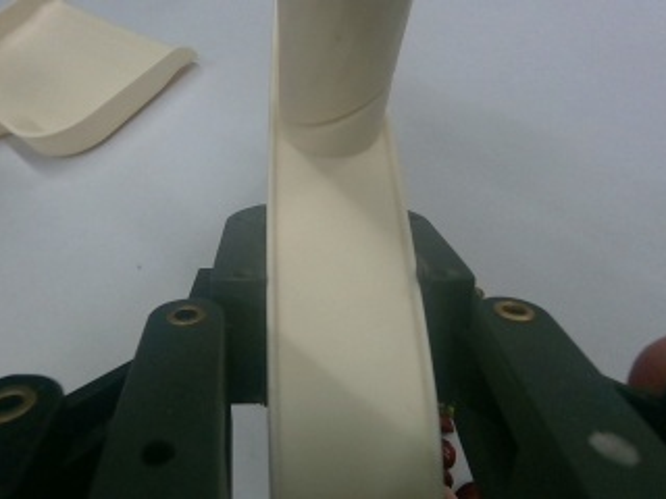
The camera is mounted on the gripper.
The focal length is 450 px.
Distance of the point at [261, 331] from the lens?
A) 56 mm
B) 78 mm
B
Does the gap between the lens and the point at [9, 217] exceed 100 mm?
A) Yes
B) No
A
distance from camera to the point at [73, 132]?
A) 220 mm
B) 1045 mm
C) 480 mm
A
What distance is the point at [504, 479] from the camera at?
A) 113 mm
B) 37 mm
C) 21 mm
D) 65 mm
D
